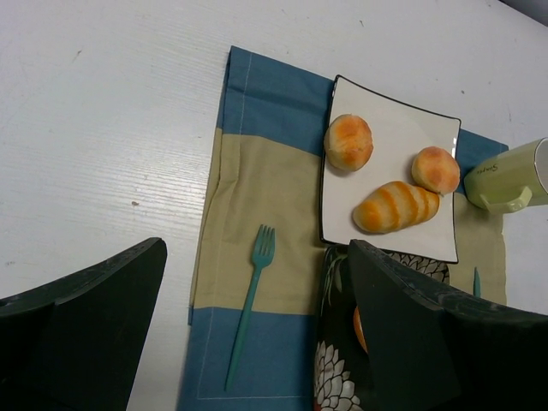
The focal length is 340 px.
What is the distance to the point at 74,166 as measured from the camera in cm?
33.1

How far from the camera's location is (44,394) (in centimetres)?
7.5

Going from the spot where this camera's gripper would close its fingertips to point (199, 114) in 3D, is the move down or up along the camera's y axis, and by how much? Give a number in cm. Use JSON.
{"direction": "up", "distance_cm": 12.5}

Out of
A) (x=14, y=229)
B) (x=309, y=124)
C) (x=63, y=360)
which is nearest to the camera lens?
(x=63, y=360)

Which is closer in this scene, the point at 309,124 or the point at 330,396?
the point at 330,396

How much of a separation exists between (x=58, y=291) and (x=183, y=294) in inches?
10.73

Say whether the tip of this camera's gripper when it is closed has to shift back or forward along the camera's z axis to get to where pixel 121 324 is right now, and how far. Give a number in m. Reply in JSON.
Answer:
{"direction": "back", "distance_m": 0.041}

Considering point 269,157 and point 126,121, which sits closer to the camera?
point 126,121

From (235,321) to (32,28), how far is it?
1.202 feet

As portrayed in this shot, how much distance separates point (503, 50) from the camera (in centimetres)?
60.0

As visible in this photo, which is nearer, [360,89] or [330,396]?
[330,396]

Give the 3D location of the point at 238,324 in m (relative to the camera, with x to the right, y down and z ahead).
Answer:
(-0.031, 0.124, 0.362)

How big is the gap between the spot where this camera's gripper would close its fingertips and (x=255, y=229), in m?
0.234

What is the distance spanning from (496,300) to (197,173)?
1.544ft

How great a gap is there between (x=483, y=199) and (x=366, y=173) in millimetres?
182

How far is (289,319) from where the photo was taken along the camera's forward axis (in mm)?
382

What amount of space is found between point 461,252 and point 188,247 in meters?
0.381

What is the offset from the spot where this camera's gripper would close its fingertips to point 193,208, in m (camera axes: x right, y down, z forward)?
(-0.075, -0.017, 0.216)

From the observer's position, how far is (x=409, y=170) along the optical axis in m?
0.462

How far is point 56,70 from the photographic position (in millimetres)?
339

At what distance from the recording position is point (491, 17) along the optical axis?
0.603 m

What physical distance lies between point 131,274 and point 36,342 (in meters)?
0.046

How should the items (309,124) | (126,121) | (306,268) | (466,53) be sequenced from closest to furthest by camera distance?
1. (126,121)
2. (306,268)
3. (309,124)
4. (466,53)

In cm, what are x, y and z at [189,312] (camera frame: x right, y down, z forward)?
(-8.1, 10.8, 34.8)

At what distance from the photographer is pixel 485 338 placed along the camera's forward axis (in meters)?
0.054

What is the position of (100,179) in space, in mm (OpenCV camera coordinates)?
(-169, -30, 338)

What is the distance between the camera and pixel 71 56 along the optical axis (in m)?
0.345
